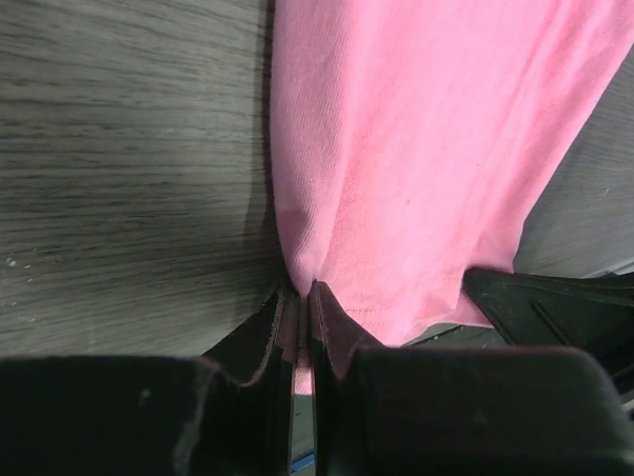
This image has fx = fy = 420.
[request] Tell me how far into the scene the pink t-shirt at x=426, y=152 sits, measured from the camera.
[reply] around 15.1 cm
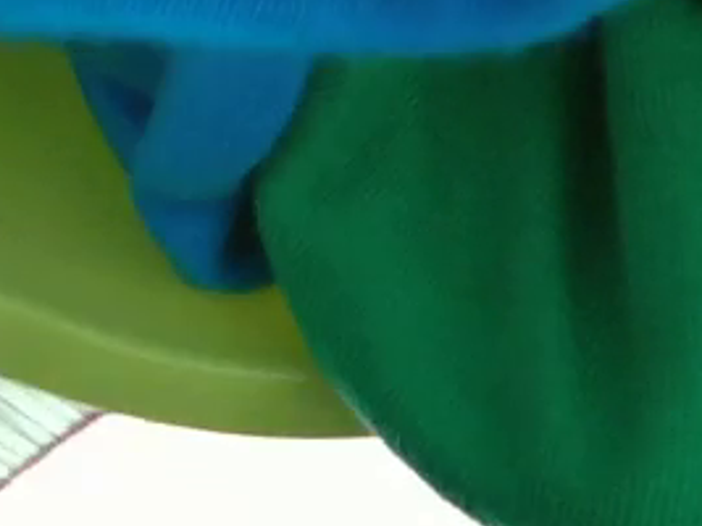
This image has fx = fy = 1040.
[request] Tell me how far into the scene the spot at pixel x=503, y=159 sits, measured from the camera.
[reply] around 8.0 cm
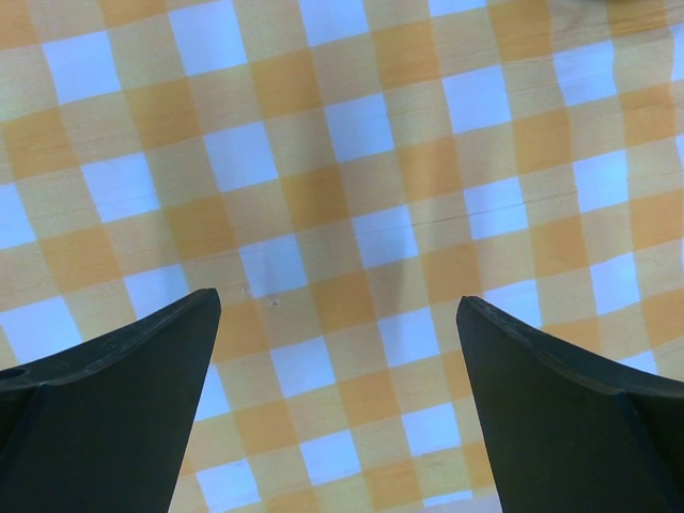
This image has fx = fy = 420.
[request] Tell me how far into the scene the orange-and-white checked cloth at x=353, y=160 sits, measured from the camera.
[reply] around 18.6 cm
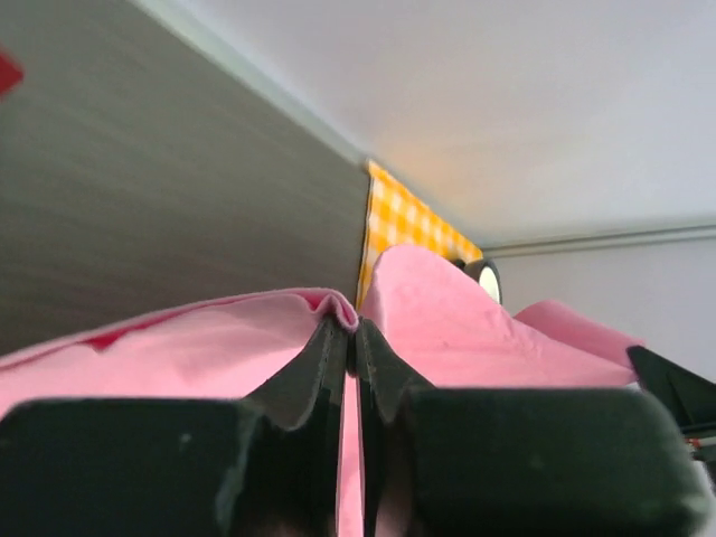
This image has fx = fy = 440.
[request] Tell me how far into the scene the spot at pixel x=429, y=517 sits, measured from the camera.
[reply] around 3.1 cm
